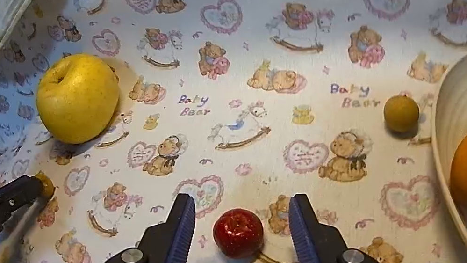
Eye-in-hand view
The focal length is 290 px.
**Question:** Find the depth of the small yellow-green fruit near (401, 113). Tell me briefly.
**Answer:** Maybe 15.6 centimeters.

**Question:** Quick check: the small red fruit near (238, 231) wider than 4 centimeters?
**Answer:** No

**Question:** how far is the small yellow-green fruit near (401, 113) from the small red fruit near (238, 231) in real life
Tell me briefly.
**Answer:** They're about 11.8 centimeters apart.

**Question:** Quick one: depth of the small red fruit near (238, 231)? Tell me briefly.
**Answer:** About 14.0 centimeters from the camera.

